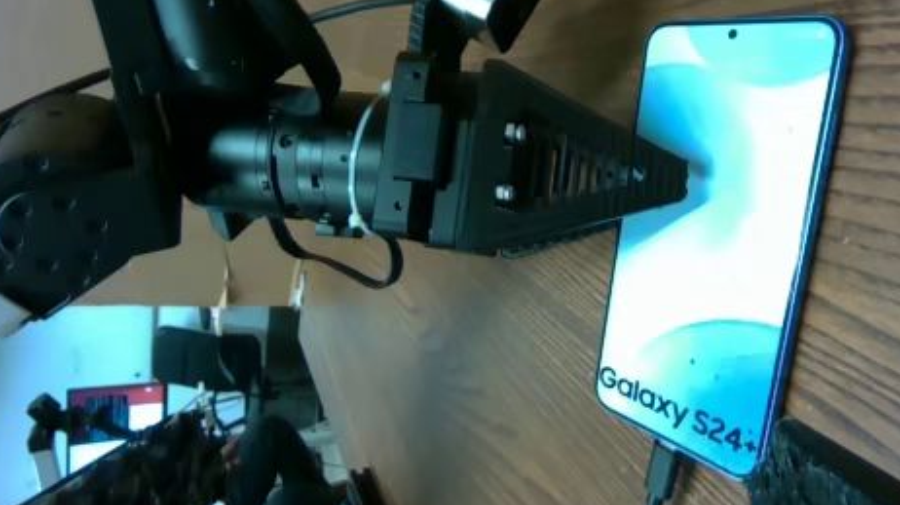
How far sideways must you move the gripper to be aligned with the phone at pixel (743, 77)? Right 8.7 centimetres.
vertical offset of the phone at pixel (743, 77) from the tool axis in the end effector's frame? Up 2.3 centimetres.
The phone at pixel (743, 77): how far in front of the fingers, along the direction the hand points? About 15.5 centimetres.
